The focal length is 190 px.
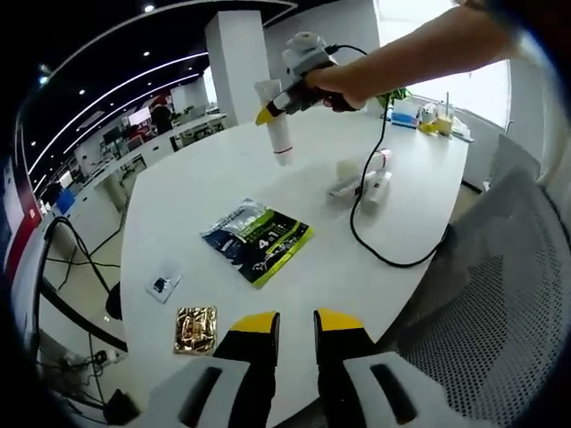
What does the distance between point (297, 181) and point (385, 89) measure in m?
0.253

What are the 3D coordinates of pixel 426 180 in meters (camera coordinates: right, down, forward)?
(0.306, -0.106, 0.352)

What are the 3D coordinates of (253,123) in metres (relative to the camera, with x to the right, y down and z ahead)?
(-0.242, -0.610, 0.986)

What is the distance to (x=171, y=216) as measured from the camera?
14.24 inches

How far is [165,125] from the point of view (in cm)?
298.7

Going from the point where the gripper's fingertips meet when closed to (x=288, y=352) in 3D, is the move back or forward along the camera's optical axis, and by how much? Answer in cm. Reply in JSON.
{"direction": "forward", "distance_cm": 3.3}

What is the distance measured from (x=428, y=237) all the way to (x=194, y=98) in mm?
6742

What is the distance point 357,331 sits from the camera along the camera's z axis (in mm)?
81

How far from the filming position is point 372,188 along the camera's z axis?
0.298 meters

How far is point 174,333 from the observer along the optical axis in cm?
17.2

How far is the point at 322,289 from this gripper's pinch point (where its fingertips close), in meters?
0.093

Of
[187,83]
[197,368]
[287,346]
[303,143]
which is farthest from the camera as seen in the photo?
[187,83]

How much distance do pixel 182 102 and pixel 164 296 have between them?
655.6cm

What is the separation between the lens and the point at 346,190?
30.0 centimetres

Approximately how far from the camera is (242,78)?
6.566ft

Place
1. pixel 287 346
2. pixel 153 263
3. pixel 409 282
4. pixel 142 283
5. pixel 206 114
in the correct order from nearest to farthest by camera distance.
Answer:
pixel 287 346 < pixel 409 282 < pixel 142 283 < pixel 153 263 < pixel 206 114

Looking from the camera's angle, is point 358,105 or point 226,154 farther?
point 226,154

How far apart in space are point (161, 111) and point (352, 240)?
15.336ft

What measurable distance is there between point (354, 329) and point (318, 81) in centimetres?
29.8

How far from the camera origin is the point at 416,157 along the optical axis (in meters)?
0.447

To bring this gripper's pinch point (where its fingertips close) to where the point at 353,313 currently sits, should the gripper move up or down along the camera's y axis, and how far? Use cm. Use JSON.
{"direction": "down", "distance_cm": 4.3}

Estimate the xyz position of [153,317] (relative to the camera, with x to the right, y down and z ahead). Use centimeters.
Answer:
(-19.8, 13.0, 18.7)

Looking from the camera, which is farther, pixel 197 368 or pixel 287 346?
pixel 287 346

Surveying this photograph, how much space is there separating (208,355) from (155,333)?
93 millimetres

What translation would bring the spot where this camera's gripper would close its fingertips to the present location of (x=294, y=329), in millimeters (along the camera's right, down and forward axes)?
(3, 57, 51)

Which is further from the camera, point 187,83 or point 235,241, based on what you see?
point 187,83

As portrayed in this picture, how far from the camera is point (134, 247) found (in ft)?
0.989
